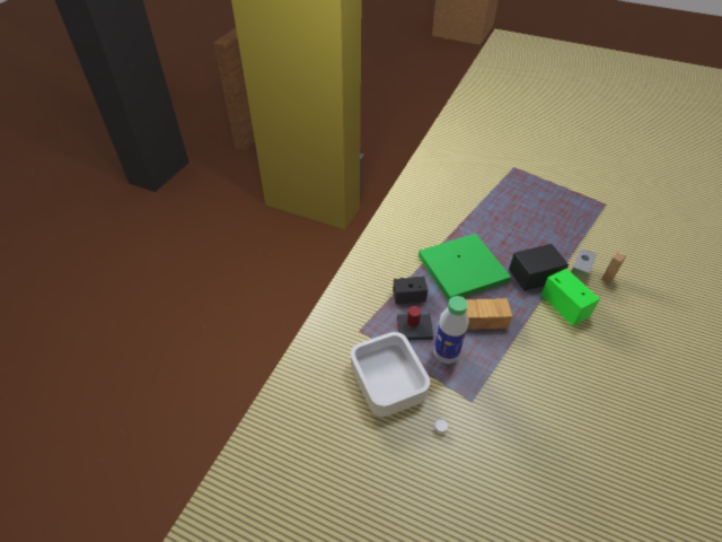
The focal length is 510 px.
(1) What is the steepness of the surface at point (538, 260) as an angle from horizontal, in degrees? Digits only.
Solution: 0
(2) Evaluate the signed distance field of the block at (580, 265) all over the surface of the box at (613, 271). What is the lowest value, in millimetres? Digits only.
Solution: 27
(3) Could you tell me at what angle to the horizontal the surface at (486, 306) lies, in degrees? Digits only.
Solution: 0
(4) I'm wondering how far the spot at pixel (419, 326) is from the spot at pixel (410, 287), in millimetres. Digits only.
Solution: 85
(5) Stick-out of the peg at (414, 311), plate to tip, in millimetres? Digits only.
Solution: 33
